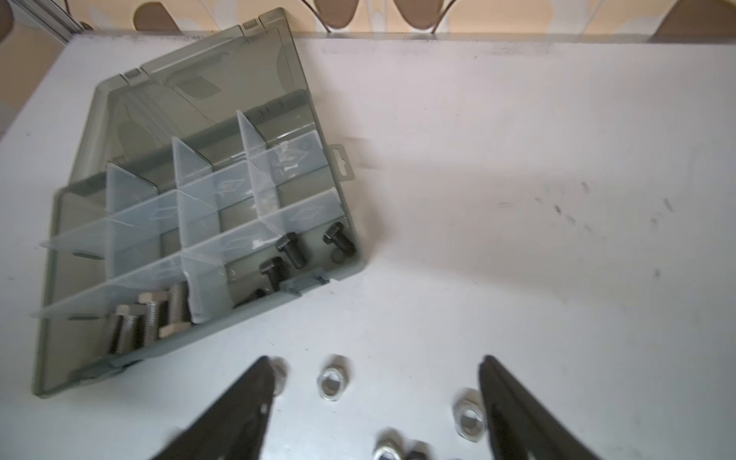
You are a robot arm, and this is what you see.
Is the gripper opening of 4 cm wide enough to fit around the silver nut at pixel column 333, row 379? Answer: Yes
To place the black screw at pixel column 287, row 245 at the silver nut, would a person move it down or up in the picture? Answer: down
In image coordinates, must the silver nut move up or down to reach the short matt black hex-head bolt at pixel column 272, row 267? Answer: up
